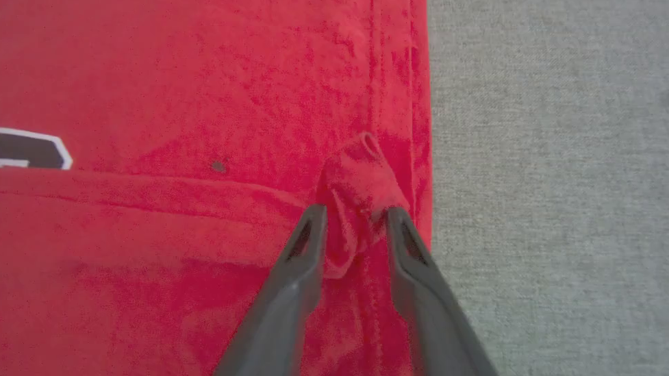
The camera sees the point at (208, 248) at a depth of 12 centimetres.
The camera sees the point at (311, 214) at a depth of 9 centimetres.
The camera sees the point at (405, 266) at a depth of 8 centimetres.
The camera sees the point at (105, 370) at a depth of 12 centimetres.
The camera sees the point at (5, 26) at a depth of 17 centimetres.
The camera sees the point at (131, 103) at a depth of 15 centimetres.
